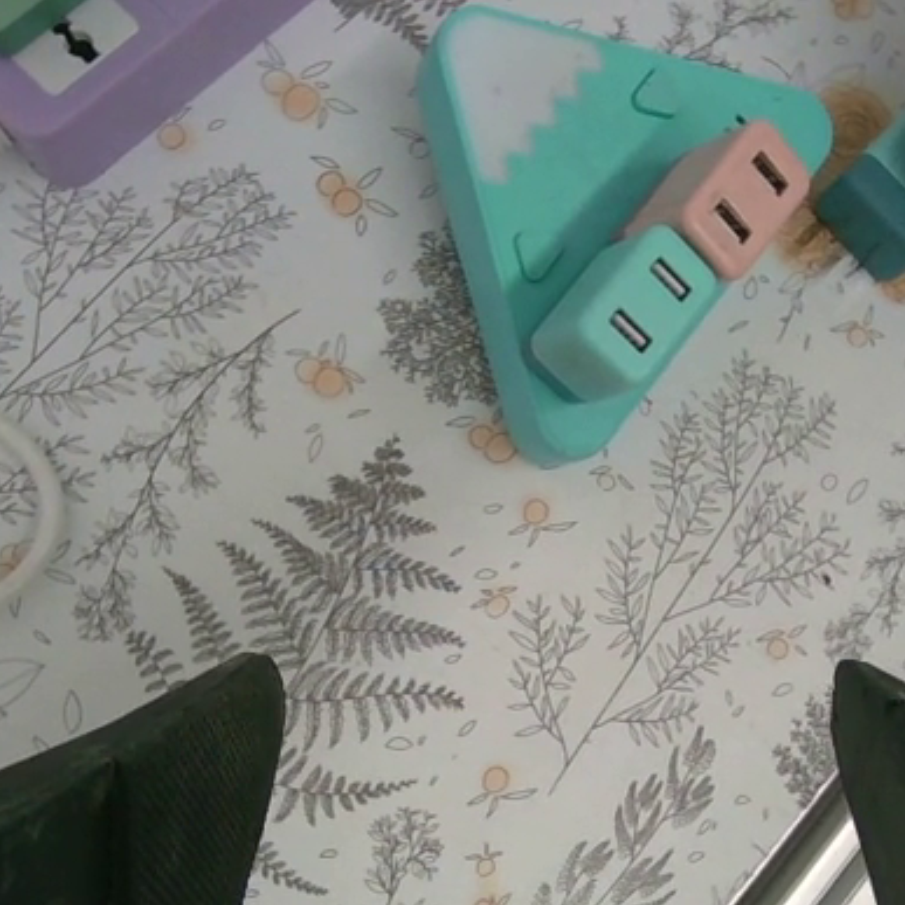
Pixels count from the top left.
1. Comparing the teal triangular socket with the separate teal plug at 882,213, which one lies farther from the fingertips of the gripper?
separate teal plug
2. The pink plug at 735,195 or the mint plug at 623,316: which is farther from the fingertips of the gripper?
pink plug
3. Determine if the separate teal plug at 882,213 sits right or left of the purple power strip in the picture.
right
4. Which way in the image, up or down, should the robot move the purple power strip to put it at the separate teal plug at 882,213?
down
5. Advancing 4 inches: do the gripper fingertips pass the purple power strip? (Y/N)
N
